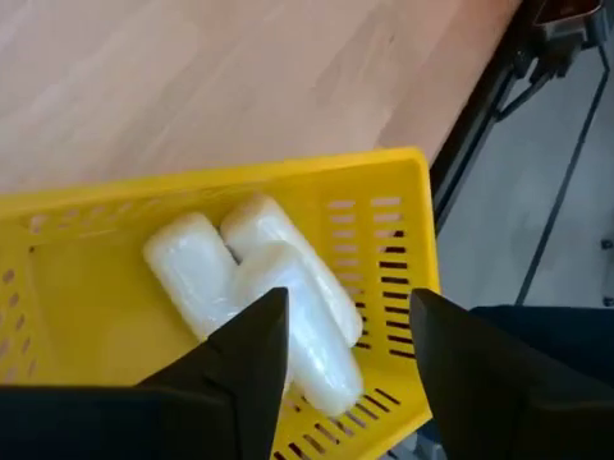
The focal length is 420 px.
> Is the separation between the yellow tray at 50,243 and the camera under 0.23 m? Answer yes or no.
Yes
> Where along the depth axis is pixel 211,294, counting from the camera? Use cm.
Approx. 15.8 cm
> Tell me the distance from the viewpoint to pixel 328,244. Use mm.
Approx. 211 mm
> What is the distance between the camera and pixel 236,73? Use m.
Approx. 0.190 m
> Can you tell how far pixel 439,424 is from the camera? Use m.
Approx. 0.088 m
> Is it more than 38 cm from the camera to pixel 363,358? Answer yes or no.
No
